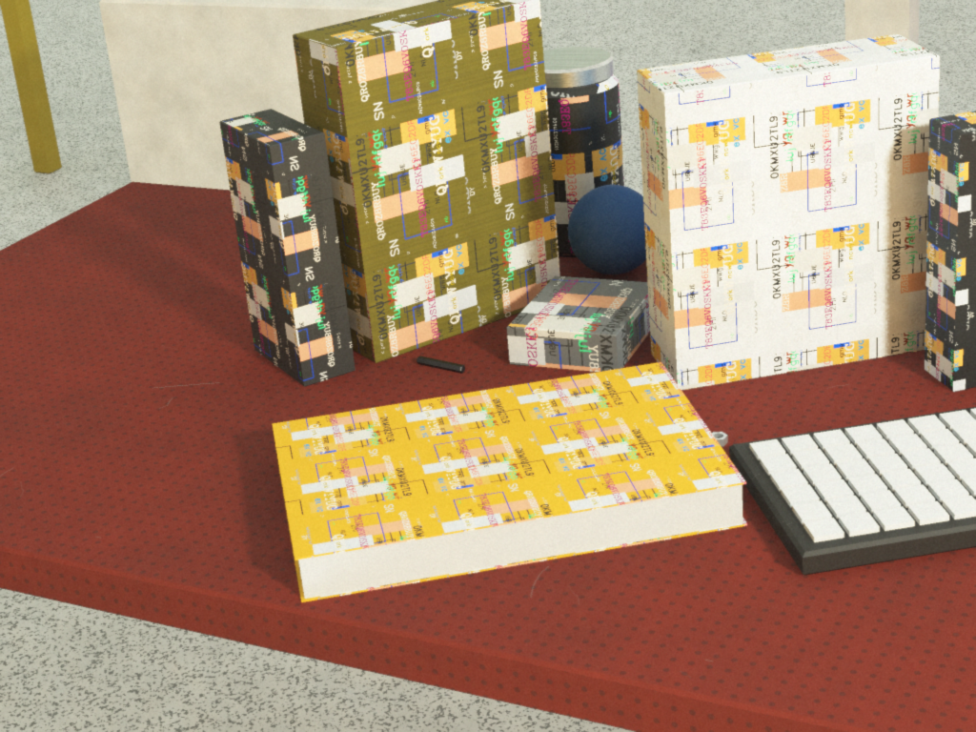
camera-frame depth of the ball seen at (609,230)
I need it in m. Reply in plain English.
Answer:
1.249 meters.
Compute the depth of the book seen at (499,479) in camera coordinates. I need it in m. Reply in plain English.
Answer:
The depth is 0.954 meters.
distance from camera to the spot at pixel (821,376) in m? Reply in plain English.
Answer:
Approximately 1.100 meters.
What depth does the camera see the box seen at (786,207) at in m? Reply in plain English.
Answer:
1.063 meters from the camera.
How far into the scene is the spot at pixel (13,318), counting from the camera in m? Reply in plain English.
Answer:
Estimated at 1.314 meters.
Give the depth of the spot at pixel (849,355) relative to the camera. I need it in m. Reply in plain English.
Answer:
It's roughly 1.112 meters from the lens.
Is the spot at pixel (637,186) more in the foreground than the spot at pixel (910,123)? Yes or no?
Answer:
No
